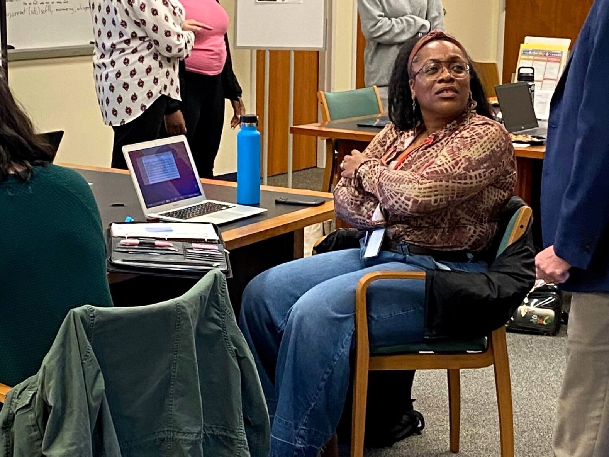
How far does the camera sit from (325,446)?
9.96 ft

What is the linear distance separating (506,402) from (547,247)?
78 centimetres

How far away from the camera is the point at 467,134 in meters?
2.85

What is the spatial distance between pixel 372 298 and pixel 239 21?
12.6 ft

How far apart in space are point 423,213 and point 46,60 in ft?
10.6

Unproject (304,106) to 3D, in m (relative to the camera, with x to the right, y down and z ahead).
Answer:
(0.00, -0.76, 7.38)

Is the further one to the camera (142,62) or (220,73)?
(220,73)

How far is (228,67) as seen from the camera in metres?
5.27

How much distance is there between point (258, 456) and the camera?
2210 mm

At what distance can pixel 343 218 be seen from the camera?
3053mm

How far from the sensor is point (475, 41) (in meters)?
8.87

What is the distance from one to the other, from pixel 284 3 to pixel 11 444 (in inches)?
187

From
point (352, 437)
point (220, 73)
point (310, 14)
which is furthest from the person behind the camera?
point (310, 14)

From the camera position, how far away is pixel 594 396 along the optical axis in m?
2.15

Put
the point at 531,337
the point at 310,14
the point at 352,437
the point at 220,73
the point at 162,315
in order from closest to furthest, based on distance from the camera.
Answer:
the point at 162,315, the point at 352,437, the point at 531,337, the point at 220,73, the point at 310,14

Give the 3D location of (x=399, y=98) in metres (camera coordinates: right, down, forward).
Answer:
(0.24, -0.33, 3.06)

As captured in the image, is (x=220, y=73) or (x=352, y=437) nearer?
(x=352, y=437)

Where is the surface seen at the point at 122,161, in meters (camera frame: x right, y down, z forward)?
(-0.69, -0.25, 4.46)

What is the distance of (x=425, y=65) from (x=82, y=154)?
3272 millimetres

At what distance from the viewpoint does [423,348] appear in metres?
2.81

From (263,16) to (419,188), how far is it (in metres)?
3.74

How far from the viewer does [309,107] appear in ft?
24.4

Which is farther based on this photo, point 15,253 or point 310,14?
point 310,14
